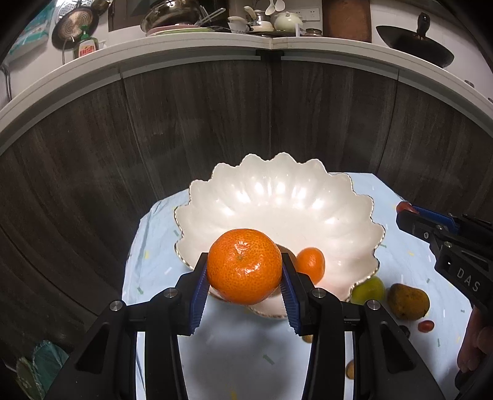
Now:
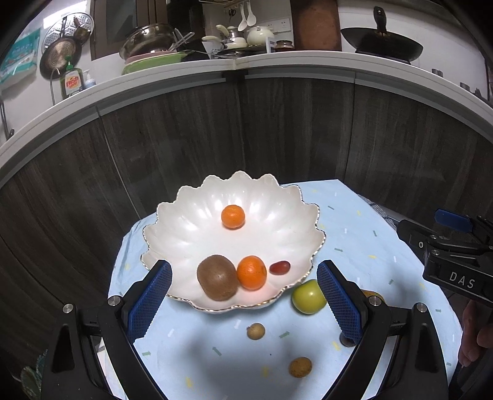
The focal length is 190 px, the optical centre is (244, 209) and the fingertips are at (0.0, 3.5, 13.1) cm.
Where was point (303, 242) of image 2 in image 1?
[356, 235]
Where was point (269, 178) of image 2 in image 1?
[316, 163]
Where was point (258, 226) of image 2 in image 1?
[303, 214]
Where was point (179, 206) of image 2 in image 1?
[214, 186]
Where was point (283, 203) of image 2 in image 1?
[332, 192]
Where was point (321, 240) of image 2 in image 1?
[380, 234]
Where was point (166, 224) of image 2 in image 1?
[200, 206]
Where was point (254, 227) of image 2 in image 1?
[299, 215]
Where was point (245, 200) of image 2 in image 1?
[288, 185]
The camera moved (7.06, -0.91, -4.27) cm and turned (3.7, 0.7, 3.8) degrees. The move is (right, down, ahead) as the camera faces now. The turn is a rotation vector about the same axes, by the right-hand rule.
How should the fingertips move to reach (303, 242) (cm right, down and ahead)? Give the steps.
In image 1: (356, 235)
Lens distortion: too large to triangulate
Depth by eye ~ 28.3 cm
Right of the camera ~ 9.3 cm
Down from the camera ~ 5.2 cm
Offset = (right, down, depth) - fingertips = (9.3, 5.2, 28.3) - (0.0, 3.5, 13.1) = (9.3, 1.7, 15.2) cm
Between the fingers? no
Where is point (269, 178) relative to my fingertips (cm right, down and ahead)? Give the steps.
In image 1: (316, 163)
Lens distortion: too large to triangulate
Depth by eye ~ 36.6 cm
Right of the camera ~ 4.9 cm
Down from the camera ~ -6.2 cm
Offset = (right, down, depth) - fingertips = (4.9, -6.2, 36.6) - (0.0, 3.5, 13.1) = (4.9, -9.7, 23.5) cm
Between the fingers? no
